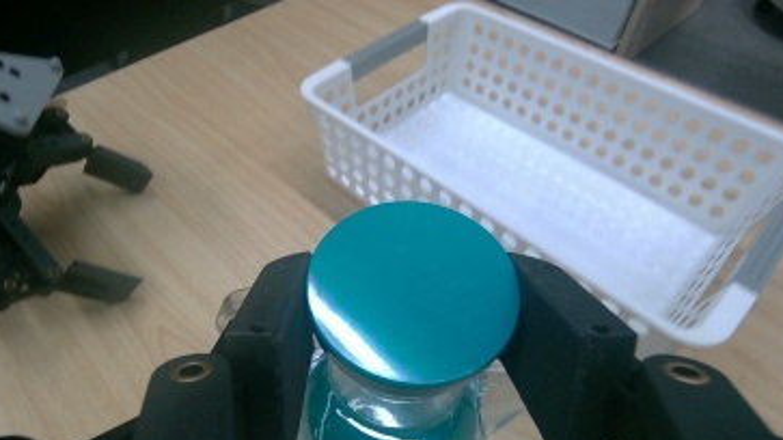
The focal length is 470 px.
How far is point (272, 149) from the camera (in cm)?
37.7
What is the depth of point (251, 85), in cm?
43.1
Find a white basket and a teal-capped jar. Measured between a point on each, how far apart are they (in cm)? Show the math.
White basket: pixel (624, 180), depth ≈ 34.4 cm
Teal-capped jar: pixel (413, 285), depth ≈ 8.7 cm
Difference in the image plane ≈ 19.3 cm
Depth difference = 34.4 - 8.7 = 25.7 cm
Total distance = √(difference in the image plane² + depth difference²) = √(19.3² + 25.7²) = 32.1 cm
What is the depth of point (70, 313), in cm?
28.8
